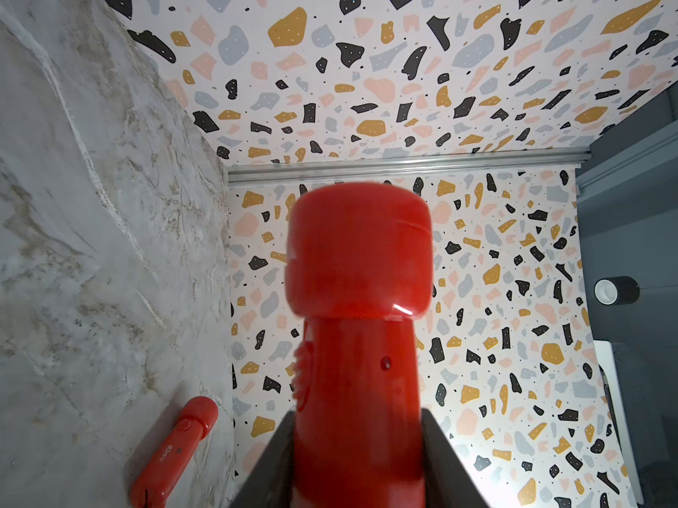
- How far does the point at column 523, row 403 lie from the point of view of this shot? I need it in centimetres.
= 69.0
- Range to the flashlight @ column 357, row 271? I need it in centimetres.
= 7.4
- What's the camera depth reading for the point at column 97, row 482? I need it in centimetres.
= 24.8
- In this picture, how far from the camera is the point at column 223, row 295? I need it in centimetres.
= 56.8
- Check whether the distance from the camera to the point at column 60, row 273 exceeds 9.5cm. Write 1 for yes and 0 for no.
= 1
- Identify the one closer to the camera: the point at column 225, row 492 or the point at column 644, row 102.
= point at column 225, row 492
